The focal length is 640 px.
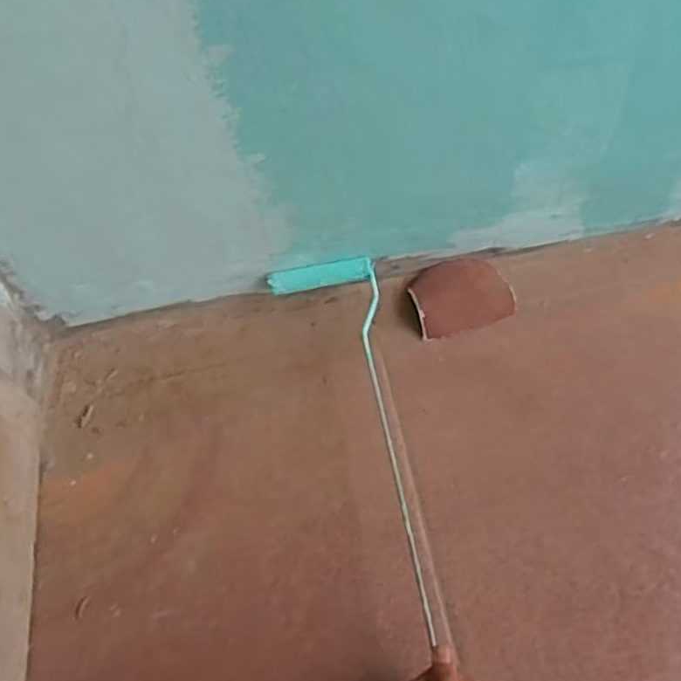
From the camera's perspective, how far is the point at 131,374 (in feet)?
2.332

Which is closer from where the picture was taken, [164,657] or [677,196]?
[164,657]

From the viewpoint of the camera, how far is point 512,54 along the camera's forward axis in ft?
1.649

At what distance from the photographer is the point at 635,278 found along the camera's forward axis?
716mm

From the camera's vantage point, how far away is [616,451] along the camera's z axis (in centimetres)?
62.3

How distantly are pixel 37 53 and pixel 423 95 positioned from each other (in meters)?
0.291

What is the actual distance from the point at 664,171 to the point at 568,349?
8.92 inches

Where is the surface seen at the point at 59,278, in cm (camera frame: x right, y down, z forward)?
(-26.6, -6.6, 65.6)

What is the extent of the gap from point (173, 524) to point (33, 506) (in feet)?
0.423

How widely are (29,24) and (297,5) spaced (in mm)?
181

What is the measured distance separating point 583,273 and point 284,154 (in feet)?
1.259

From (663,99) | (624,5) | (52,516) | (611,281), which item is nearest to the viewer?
(624,5)

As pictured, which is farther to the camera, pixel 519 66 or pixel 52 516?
pixel 52 516

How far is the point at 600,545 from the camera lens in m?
0.587

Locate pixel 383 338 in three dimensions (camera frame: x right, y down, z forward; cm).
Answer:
(5.3, -0.7, 71.2)

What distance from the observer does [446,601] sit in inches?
22.92

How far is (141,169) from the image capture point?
56.8 cm

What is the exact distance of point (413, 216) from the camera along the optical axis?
657 mm

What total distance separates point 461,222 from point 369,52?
0.778ft

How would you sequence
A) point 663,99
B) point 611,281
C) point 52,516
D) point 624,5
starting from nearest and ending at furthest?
point 624,5 < point 663,99 < point 52,516 < point 611,281

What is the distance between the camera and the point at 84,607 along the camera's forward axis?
0.601 metres

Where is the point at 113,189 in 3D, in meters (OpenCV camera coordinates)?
(-0.195, -0.138, 0.583)

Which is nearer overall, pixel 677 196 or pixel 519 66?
pixel 519 66
